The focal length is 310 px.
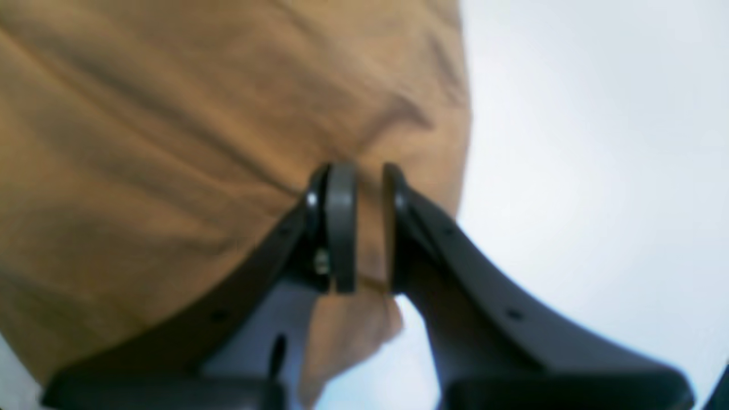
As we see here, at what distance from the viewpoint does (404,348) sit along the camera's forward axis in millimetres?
195

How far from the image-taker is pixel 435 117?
0.579 feet

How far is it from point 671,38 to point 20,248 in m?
0.40

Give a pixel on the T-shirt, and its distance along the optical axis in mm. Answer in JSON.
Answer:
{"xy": [172, 142], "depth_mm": 147}

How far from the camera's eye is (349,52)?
0.16 m

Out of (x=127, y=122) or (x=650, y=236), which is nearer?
(x=127, y=122)

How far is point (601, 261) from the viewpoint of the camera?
0.23 m

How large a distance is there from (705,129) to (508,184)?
0.18m

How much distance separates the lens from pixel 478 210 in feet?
0.64

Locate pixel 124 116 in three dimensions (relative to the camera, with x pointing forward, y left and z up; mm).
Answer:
(141, 110, 41)

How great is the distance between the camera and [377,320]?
0.609ft

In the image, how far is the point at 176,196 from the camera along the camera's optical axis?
150 millimetres

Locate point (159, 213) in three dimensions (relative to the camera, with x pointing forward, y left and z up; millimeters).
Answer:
(149, 99, -4)

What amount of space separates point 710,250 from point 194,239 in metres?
0.38

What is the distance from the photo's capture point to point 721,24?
0.22 metres

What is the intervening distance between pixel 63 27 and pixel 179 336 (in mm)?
157

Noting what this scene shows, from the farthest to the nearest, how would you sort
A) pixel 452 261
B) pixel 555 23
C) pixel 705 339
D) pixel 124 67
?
pixel 705 339 > pixel 555 23 > pixel 124 67 > pixel 452 261
